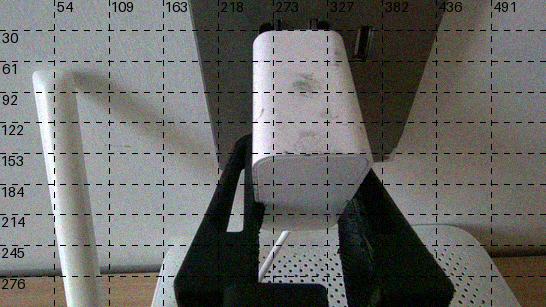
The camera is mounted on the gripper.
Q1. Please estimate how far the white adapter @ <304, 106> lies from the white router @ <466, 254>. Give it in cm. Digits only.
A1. 17.8

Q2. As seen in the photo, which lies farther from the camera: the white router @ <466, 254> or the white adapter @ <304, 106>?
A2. white router

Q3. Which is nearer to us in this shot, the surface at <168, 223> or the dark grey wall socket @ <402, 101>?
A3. dark grey wall socket @ <402, 101>

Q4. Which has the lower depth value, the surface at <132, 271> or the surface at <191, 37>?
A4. surface at <191, 37>

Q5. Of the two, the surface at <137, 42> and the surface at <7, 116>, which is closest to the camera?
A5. surface at <137, 42>

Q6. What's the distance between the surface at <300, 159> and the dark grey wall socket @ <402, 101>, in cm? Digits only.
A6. 7.5

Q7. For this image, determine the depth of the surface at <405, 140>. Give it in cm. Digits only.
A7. 15.4

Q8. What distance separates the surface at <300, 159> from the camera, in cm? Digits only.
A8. 7.4

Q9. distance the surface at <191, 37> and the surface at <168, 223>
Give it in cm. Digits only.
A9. 12.7

